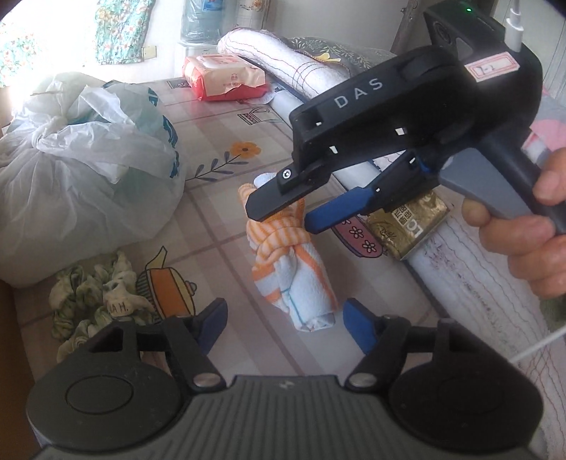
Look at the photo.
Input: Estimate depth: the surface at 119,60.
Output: 111.9cm.
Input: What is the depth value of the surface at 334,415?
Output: 4.8cm.
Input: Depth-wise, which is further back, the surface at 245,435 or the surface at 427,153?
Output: The surface at 427,153.
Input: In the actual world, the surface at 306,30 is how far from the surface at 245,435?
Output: 220.6cm.
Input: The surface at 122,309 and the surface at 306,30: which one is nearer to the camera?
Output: The surface at 122,309.
